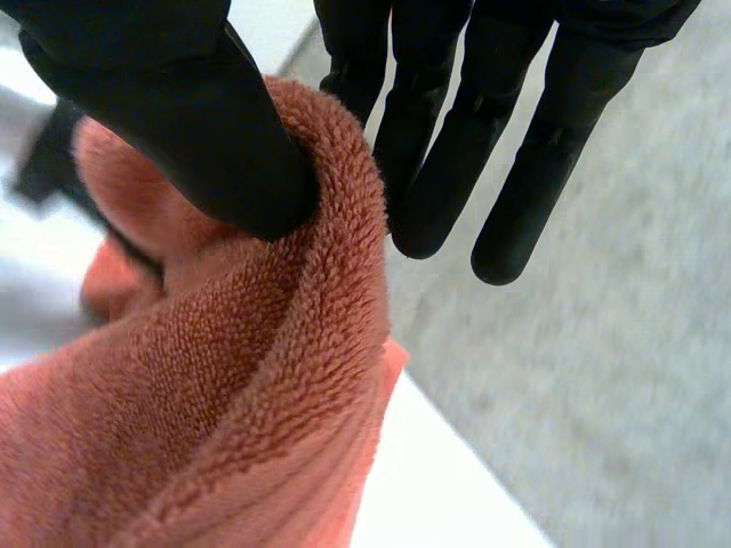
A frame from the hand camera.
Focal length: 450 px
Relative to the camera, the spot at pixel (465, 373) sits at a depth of seventy-five centimetres.
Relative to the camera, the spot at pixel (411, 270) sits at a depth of eighty-two centimetres.
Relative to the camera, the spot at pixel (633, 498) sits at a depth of sixty-three centimetres.
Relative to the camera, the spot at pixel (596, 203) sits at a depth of sixty-eight centimetres.
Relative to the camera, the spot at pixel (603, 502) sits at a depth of sixty-four centimetres.
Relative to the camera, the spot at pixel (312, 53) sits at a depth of ninety-six centimetres.
